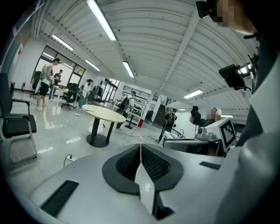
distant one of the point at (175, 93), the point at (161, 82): point at (175, 93)
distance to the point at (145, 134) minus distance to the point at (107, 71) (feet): -2.7
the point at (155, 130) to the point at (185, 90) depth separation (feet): 4.8
